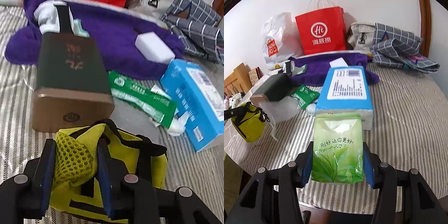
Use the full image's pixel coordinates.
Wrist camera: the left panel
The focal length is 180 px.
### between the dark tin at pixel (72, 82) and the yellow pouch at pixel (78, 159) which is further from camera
the dark tin

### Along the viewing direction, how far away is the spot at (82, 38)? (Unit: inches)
approx. 9 inches

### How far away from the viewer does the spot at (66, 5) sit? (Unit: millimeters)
approx. 276 millimeters

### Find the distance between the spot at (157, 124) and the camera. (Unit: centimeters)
approx. 27 centimeters

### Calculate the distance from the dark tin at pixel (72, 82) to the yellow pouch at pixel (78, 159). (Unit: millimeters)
approx. 91 millimeters

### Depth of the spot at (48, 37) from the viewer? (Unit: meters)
approx. 0.21 meters

